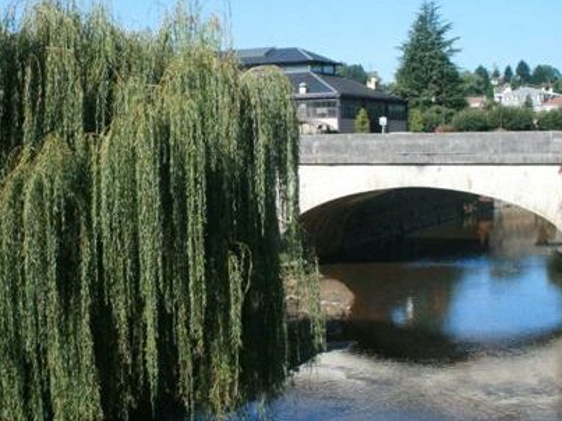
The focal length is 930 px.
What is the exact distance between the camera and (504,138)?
27293 millimetres

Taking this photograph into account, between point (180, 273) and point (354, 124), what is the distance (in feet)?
115

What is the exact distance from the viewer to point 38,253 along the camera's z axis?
1146 cm

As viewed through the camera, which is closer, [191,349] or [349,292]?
[191,349]

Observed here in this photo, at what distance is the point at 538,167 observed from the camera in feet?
88.8

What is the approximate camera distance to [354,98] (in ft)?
155

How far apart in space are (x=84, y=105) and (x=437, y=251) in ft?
86.4

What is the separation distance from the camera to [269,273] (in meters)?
13.3

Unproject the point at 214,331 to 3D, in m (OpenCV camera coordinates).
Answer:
(-0.91, 1.64, 12.57)

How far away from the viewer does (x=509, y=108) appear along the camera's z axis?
59100mm

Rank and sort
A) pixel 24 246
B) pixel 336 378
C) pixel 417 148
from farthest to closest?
pixel 417 148 > pixel 336 378 > pixel 24 246

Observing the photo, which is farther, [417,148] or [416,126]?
[416,126]

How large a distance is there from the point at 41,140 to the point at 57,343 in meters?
2.78

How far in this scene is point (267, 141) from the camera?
512 inches

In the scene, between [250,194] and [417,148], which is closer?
[250,194]

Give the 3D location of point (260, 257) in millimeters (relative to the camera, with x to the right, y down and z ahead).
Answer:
(-300, 664, 13180)

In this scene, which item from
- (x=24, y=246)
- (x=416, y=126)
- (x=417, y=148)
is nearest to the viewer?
(x=24, y=246)

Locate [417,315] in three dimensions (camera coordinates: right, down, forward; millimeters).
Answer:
(3655, 2827, 25188)

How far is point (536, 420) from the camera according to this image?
636 inches

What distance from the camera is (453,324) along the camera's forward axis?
78.9 feet

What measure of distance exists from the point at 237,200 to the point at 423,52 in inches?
1977

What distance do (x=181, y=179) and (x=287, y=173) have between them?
87.8 inches

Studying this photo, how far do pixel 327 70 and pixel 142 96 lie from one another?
4278 centimetres
